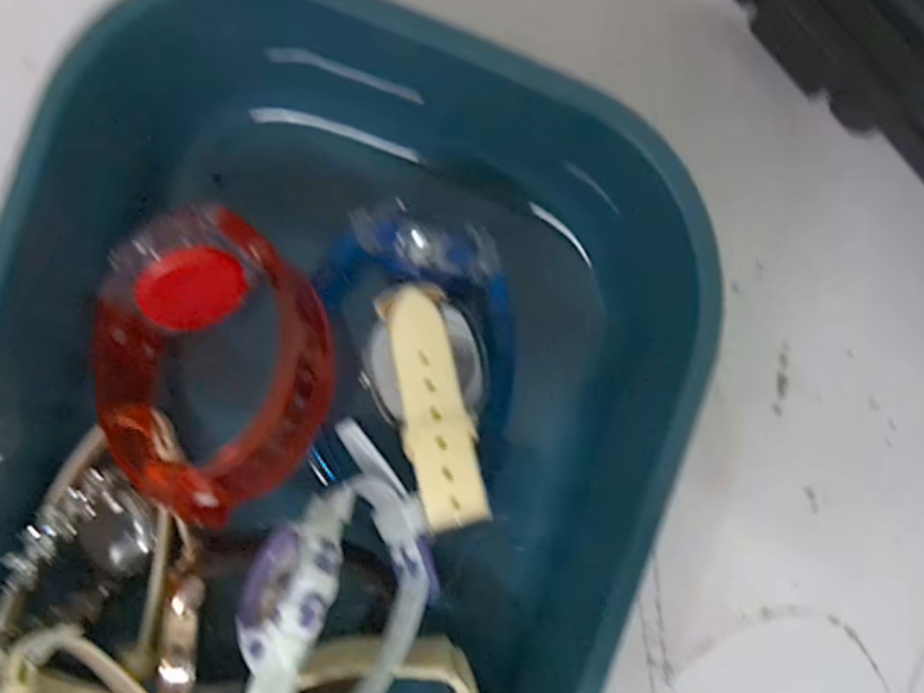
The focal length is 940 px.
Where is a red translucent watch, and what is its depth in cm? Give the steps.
Location: (199, 258)
Edges: (117, 248), (289, 473)
Size in the image = sqrt((289 - 117)**2 + (473 - 248)**2) = 283 px
True size ~ 7.3 cm
Distance = focal length * true size / size in the image = 940 * 7.3 / 283 = 24.2 cm
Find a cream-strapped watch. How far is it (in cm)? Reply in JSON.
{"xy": [60, 640], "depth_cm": 23.7}
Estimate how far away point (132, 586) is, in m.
0.276
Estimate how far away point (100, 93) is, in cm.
22.4
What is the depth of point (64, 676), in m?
0.247
